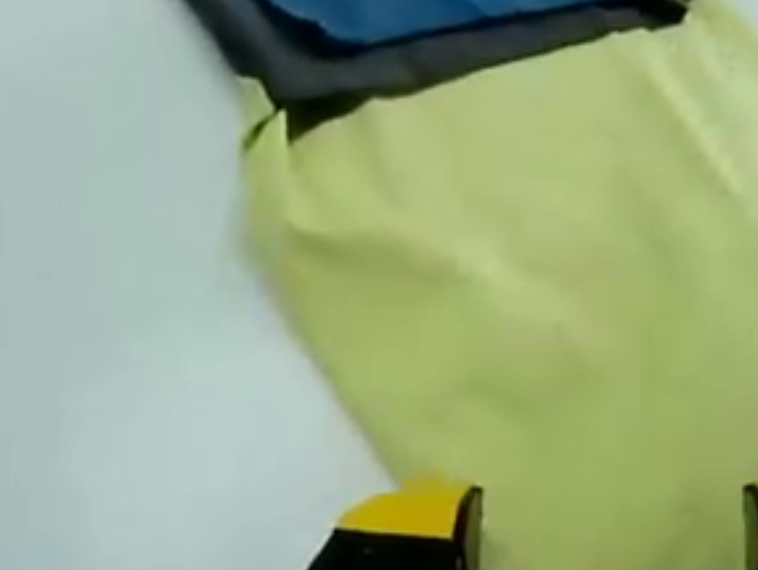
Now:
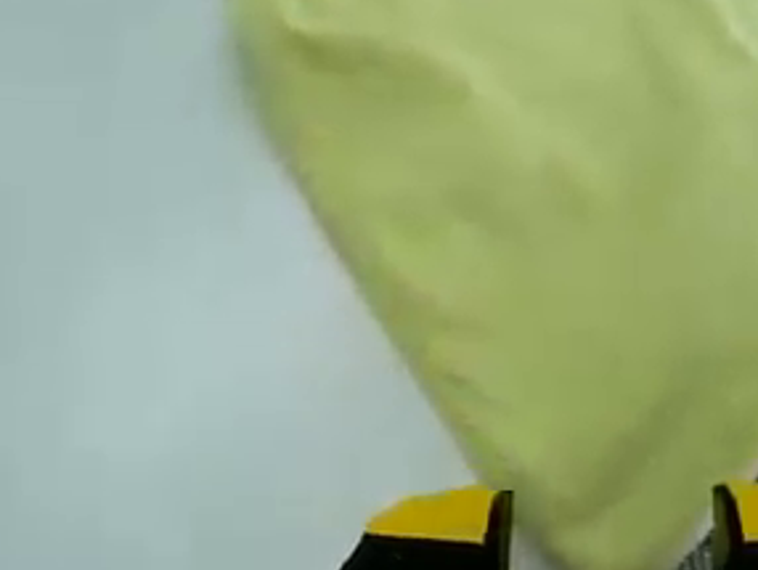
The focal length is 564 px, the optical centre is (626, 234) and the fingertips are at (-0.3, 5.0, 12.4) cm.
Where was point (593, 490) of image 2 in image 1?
out of view
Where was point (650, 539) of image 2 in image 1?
out of view
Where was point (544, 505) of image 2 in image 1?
out of view
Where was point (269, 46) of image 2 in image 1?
[278, 247]
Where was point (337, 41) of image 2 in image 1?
[343, 238]
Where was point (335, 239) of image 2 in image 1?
[357, 429]
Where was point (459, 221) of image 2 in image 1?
[470, 400]
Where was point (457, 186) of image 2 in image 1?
[466, 370]
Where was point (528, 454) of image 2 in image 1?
out of view
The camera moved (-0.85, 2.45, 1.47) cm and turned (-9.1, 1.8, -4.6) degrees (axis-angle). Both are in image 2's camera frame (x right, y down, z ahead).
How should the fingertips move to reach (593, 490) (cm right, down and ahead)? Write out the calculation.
In image 1: out of view, so can't triangulate
Depth: about 14.0 cm
Right of the camera: about -0.9 cm
Down from the camera: about 6.8 cm
From the fingertips = (right, down, depth) - fingertips = (-0.9, 6.8, 14.0) - (-0.3, 5.0, 12.4) = (-0.6, 1.8, 1.6) cm
Between the fingers? no
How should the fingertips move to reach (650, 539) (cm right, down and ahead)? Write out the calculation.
In image 1: out of view, so can't triangulate
Depth: about 14.2 cm
Right of the camera: about 0.7 cm
Down from the camera: about 8.6 cm
From the fingertips = (right, down, depth) - fingertips = (0.7, 8.6, 14.2) - (-0.3, 5.0, 12.4) = (1.0, 3.6, 1.8) cm
Between the fingers? no
